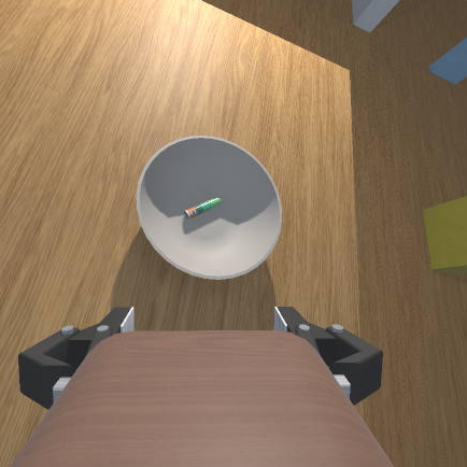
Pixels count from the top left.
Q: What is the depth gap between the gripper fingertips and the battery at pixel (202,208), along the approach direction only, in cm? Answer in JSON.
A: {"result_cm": 15.8}
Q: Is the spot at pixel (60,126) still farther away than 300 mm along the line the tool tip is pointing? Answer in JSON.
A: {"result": false}
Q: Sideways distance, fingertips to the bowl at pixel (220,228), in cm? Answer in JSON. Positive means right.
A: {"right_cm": 1.7}
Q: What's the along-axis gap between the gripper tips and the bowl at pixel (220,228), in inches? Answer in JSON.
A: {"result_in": 6.5}
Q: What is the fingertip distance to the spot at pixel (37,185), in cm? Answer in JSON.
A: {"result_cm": 22.4}
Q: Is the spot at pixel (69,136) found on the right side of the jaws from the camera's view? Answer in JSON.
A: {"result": false}
